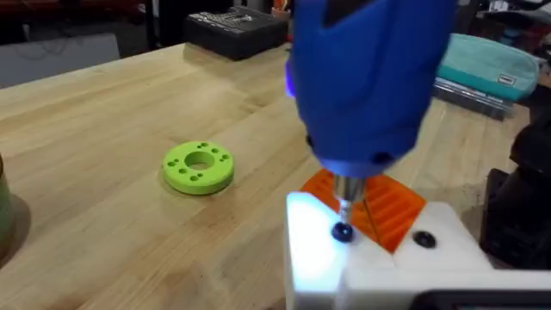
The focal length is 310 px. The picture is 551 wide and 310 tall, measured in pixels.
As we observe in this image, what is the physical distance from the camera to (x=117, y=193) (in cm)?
36.4

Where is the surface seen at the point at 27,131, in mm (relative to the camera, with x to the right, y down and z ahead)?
(-333, -36, 425)

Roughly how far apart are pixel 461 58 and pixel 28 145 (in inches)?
32.72

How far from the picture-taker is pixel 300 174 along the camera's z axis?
441mm

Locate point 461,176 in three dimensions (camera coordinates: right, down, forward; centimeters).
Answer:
(30.0, 3.0, 49.9)

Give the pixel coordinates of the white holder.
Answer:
(379, 259)

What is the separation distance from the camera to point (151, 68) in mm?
632

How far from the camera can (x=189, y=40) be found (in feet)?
2.518

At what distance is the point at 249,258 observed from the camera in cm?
32.2

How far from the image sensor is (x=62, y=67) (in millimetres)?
1332

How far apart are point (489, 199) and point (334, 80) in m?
0.456

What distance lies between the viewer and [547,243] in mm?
355

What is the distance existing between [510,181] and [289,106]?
0.358 meters

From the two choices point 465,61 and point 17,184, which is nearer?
point 17,184

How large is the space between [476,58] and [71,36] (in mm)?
1504

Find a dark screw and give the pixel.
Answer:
(343, 232)

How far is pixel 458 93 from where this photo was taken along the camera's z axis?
70.4 cm

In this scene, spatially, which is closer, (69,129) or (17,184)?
(17,184)

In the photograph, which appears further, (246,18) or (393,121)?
(246,18)
